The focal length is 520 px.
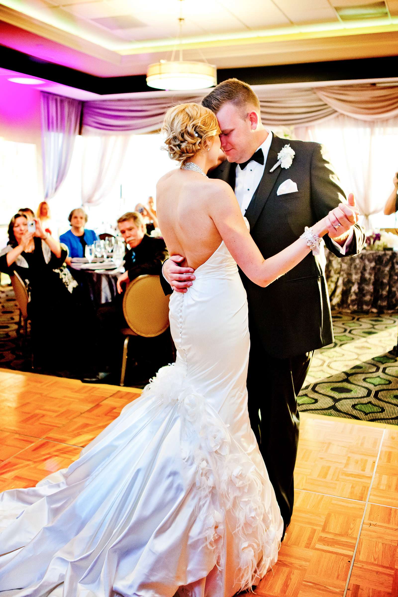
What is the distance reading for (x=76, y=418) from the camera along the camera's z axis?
11.0ft

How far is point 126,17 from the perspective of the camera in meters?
5.82

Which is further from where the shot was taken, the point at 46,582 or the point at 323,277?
the point at 323,277

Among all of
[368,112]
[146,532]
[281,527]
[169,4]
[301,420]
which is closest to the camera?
[146,532]

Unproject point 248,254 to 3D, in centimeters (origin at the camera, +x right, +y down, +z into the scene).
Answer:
(16, -14, 171)

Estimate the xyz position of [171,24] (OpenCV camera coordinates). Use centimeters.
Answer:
(-32, -317, 607)

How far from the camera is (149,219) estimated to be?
768 centimetres

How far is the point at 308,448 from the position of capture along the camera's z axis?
2.99 m

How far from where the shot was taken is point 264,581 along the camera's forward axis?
1.95 m

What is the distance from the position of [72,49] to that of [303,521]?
6203mm

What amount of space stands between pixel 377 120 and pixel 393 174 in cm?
82

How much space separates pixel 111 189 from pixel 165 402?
8.22 meters

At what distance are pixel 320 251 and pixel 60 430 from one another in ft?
6.63

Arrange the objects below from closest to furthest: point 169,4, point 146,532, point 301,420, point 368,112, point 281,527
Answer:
point 146,532 < point 281,527 < point 301,420 < point 169,4 < point 368,112

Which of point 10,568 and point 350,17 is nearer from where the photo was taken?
point 10,568

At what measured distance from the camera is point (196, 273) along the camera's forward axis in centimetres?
186

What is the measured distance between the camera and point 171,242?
6.19 ft

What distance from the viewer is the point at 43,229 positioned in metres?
4.82

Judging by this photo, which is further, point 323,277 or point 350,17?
point 350,17

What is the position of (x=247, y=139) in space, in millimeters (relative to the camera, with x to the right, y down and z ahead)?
(186, -609, 2006)

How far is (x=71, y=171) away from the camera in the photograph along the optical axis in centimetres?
987

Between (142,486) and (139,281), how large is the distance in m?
2.20

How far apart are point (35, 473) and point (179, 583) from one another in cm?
125
